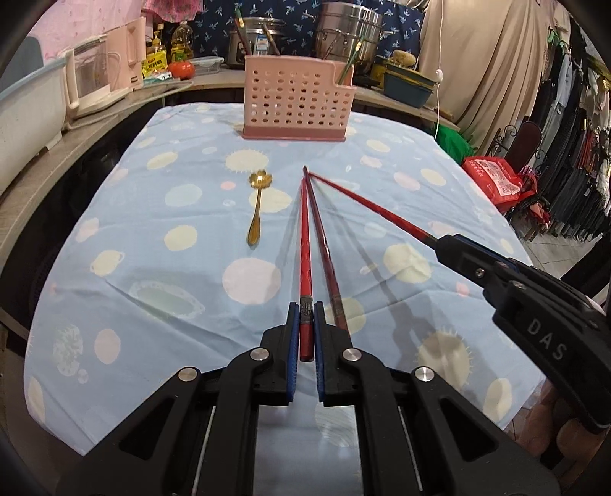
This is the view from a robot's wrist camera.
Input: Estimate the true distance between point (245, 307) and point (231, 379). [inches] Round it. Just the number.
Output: 4
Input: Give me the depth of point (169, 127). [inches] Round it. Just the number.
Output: 15
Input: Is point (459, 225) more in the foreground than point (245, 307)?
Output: no
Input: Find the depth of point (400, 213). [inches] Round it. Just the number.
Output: 11
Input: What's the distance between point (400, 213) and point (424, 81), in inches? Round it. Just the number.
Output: 30
